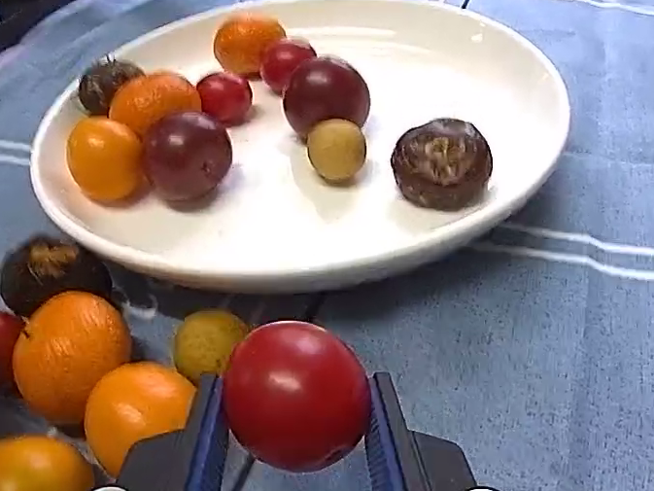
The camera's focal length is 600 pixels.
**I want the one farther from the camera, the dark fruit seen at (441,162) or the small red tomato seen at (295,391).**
The dark fruit

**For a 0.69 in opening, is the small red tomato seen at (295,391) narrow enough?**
No

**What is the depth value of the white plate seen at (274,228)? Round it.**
About 10 in

